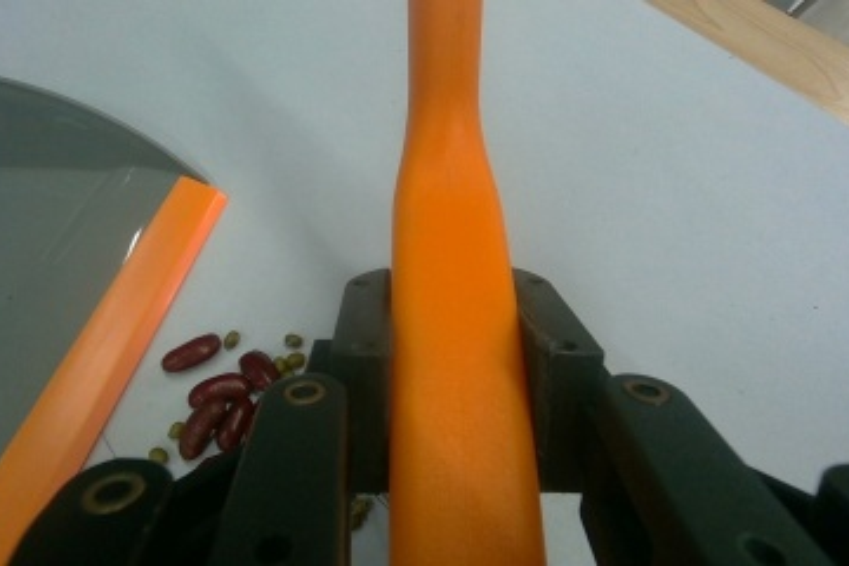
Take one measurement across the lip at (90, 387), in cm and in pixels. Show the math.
Actual size ≈ 1.9 cm
Opposite edges: (59, 367), (114, 403)
Apparent size = √((114 − 59)² + (403 − 367)²) = 66 px
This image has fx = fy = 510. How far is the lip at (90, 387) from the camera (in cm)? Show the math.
Depth = focal length × actual size ÷ apparent size = 510 × 1.9 ÷ 66 = 14.7 cm
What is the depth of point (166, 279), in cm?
15.9
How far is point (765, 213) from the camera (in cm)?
19.4
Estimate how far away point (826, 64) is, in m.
0.28
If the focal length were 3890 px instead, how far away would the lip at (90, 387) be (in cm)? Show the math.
Depth = focal length × actual size ÷ apparent size = 3890 × 1.9 ÷ 66 = 112.0 cm
